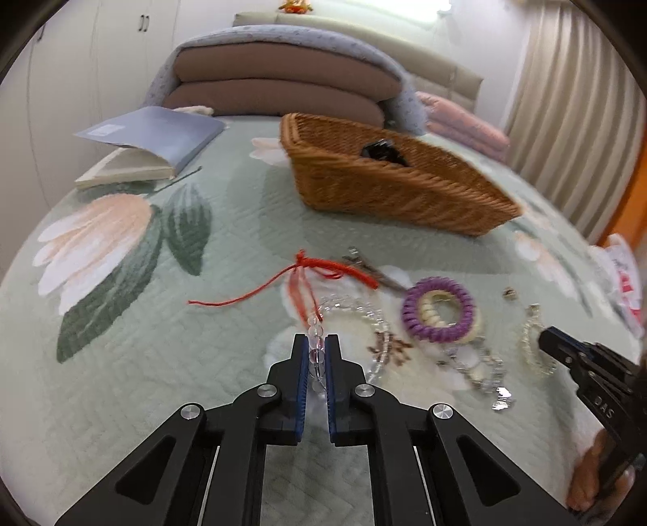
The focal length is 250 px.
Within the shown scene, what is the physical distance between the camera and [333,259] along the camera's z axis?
185 mm

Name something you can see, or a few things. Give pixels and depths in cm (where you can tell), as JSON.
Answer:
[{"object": "red cord", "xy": [324, 269]}, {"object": "open book", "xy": [150, 142], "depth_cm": 22.7}, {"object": "clear bead bracelet", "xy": [356, 320]}, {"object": "blue quilt", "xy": [283, 81], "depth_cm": 49.4}, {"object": "purple coil hair tie", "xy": [439, 308]}]

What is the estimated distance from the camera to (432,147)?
325 mm

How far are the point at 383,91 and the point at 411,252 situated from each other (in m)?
0.620

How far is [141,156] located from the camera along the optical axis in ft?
0.774

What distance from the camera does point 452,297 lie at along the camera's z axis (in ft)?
0.535

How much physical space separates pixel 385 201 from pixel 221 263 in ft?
0.487

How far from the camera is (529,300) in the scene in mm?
201

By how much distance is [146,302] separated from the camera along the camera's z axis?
0.129 metres

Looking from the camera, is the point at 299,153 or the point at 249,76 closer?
the point at 299,153

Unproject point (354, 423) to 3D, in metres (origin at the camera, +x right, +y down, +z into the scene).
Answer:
(0.011, 0.045, 0.068)

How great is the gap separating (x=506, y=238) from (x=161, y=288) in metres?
0.416

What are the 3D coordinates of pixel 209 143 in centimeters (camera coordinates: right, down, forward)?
(-18.0, -22.1, 34.0)

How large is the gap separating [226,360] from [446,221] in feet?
0.792

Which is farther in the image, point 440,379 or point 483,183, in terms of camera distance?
point 483,183

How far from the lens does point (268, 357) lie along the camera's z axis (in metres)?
0.123

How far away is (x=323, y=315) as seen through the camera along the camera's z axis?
14.8 centimetres

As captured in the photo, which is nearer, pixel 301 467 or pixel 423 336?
pixel 301 467
